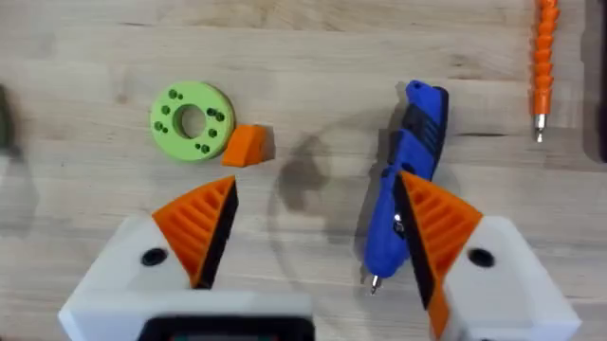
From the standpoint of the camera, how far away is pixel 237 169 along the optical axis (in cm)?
39.4

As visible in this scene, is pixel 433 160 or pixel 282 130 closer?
pixel 433 160

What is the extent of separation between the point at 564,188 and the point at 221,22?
41.7 cm

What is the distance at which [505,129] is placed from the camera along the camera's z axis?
37.4 centimetres

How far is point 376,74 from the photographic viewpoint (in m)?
0.379

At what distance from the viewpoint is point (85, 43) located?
39.6cm

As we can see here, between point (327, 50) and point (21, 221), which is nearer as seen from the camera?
point (327, 50)

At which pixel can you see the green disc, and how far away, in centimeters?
(191, 120), 39.3 centimeters

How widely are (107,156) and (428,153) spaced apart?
1.171ft

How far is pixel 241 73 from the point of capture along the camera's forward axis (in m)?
0.388

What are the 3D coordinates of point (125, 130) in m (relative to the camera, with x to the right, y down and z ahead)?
(-0.210, -0.041, 0.399)

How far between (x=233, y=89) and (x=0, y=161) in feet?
0.964

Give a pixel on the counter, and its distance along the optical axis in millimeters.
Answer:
(313, 57), 382 millimeters

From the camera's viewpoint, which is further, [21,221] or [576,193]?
[21,221]

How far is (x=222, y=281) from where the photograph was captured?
404 millimetres

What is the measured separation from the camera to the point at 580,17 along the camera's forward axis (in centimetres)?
36.3

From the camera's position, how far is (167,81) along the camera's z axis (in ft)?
1.290

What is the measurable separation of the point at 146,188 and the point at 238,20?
0.716 ft

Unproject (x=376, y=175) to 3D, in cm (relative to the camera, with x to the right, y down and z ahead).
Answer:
(7.6, 1.2, 38.5)
